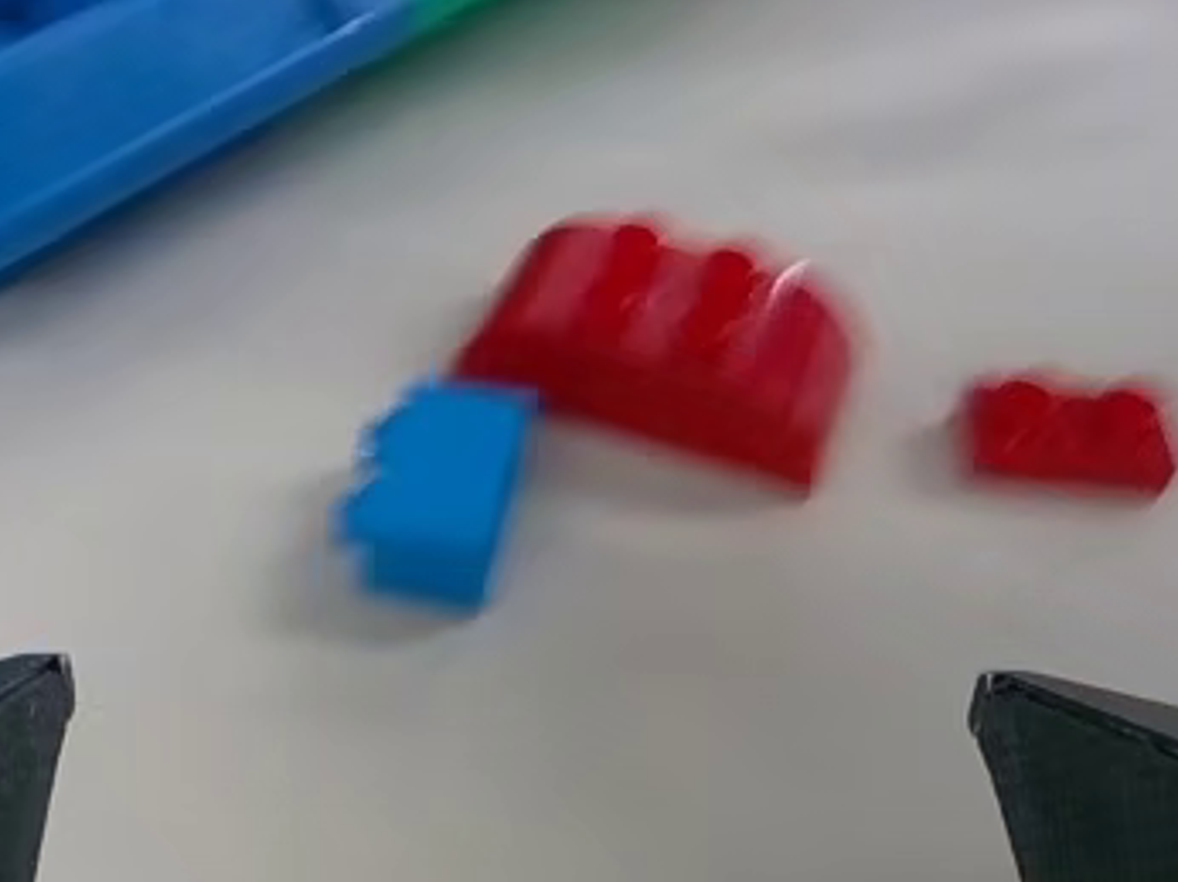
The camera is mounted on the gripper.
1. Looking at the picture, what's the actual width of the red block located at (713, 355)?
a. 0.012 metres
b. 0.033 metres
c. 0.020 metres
b.
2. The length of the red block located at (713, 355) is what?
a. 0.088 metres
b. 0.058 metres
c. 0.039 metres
b.
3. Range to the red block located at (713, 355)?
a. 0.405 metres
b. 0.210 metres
b.
